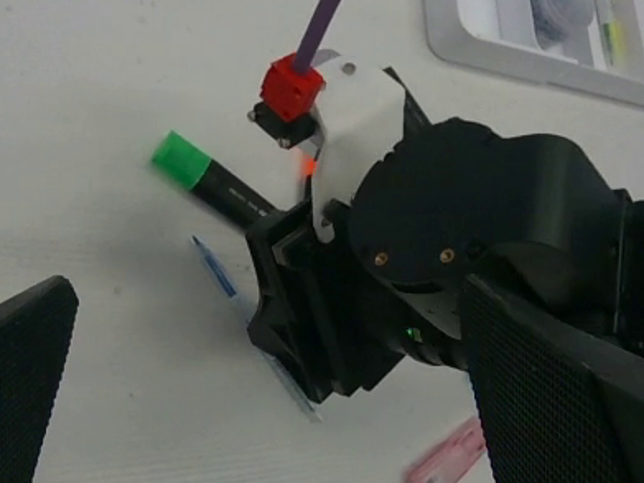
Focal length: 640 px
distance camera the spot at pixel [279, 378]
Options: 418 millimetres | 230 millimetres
418 millimetres
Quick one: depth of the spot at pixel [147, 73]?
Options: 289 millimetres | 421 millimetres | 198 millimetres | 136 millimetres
421 millimetres
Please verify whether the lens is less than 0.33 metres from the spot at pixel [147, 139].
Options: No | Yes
No
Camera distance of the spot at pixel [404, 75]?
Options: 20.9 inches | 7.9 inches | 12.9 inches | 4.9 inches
20.9 inches
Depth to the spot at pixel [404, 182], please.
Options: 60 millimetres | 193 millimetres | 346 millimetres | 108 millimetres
193 millimetres
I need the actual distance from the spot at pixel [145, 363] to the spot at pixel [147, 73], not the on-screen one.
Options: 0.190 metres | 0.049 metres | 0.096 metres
0.190 metres
